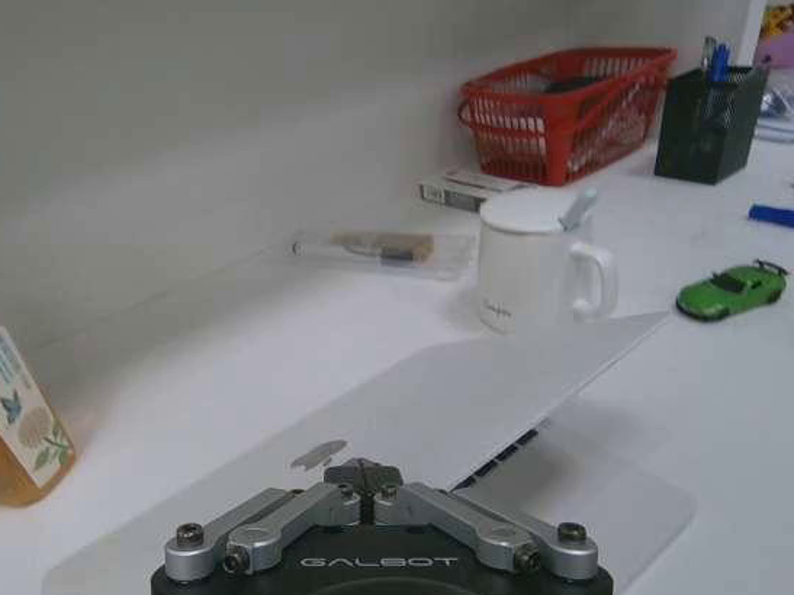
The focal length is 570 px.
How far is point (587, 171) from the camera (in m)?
0.72
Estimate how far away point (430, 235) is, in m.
0.61
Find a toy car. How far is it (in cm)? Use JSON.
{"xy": [738, 289], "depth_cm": 43.8}
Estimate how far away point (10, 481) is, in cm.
38.2
